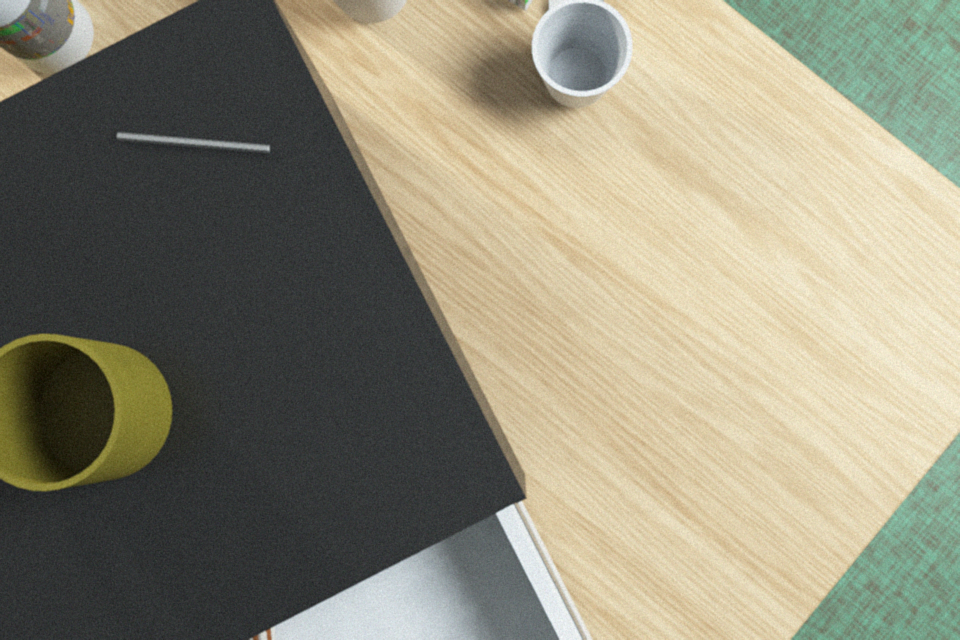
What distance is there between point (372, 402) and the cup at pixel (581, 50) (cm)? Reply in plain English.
roughly 37.6 cm

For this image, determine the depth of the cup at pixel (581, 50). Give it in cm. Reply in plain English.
Somewhere near 93.7 cm.

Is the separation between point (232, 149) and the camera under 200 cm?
yes

